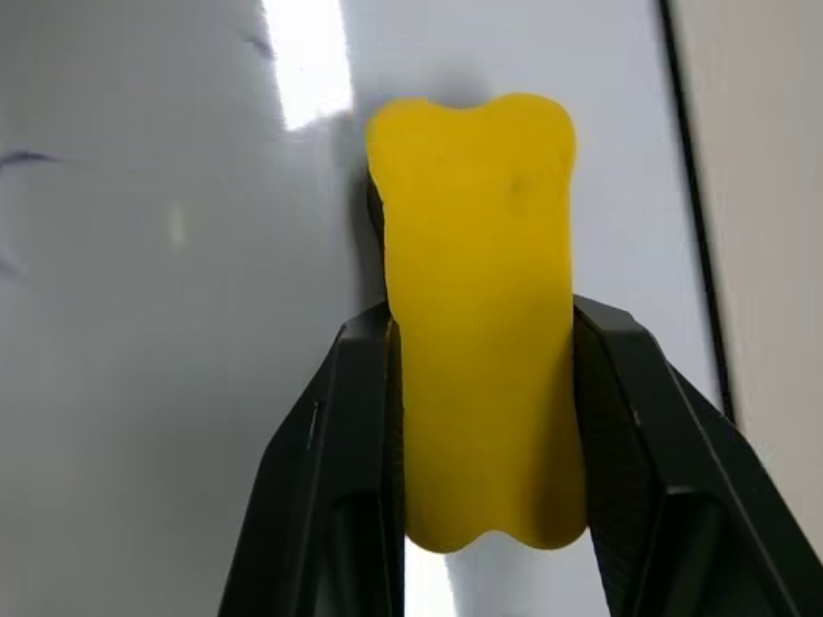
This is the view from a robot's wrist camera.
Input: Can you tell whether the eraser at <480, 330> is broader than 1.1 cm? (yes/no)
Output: yes
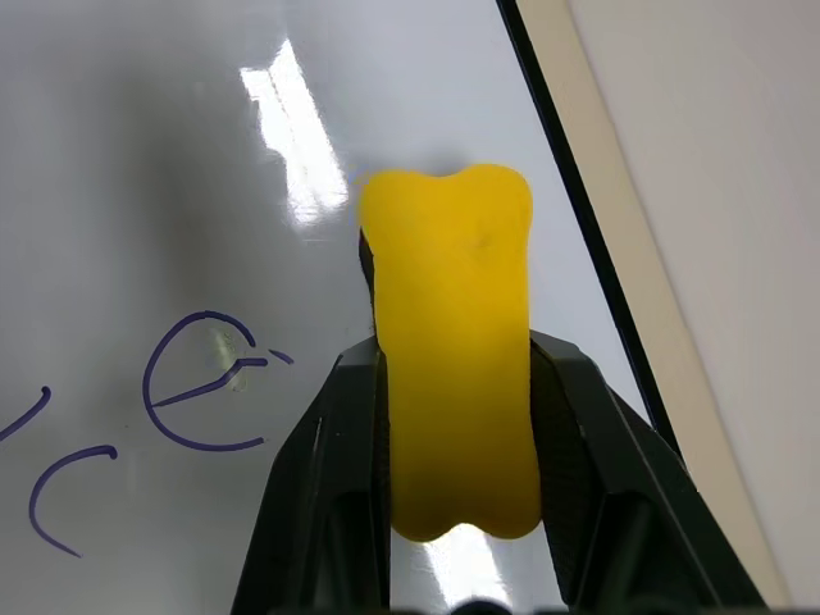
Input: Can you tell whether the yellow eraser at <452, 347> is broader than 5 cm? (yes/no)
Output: no
